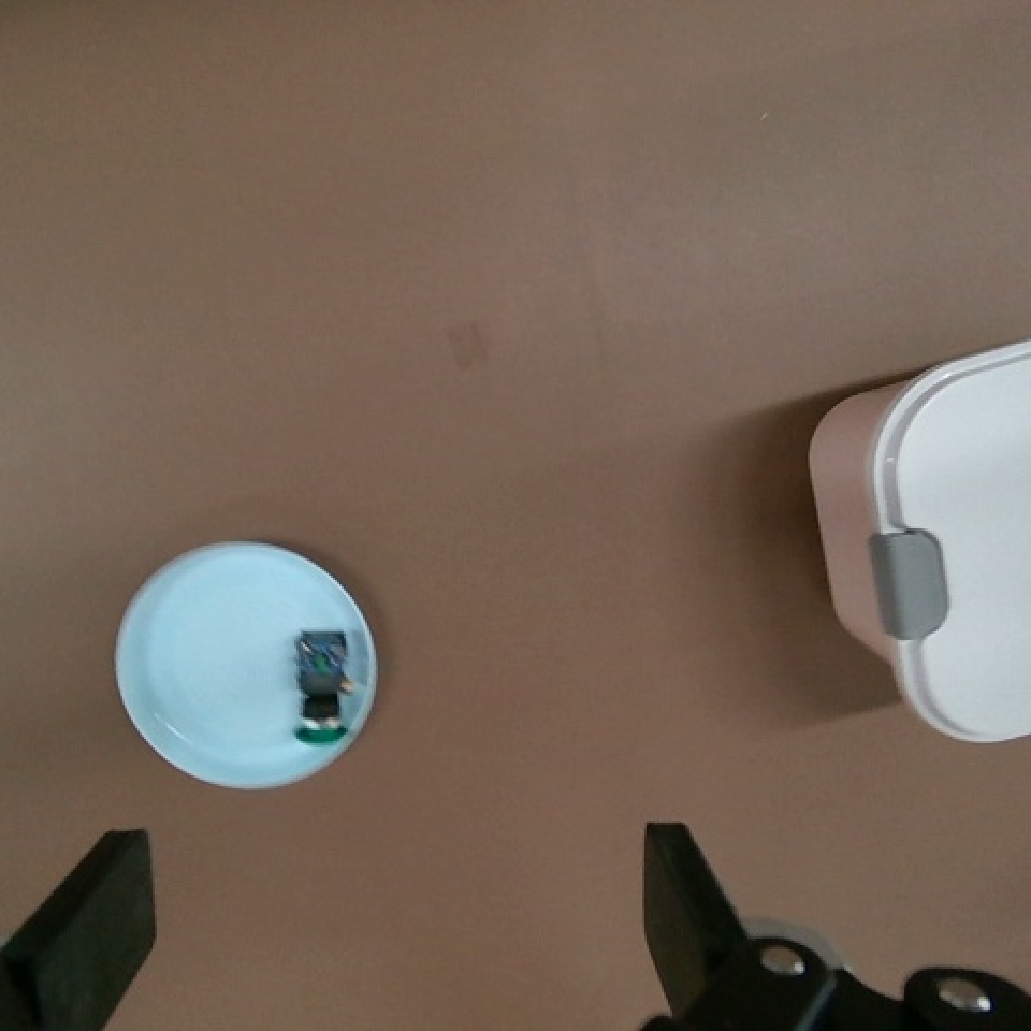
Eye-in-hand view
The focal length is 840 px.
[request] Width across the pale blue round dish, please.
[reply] about 189 millimeters
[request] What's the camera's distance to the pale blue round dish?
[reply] about 615 millimeters
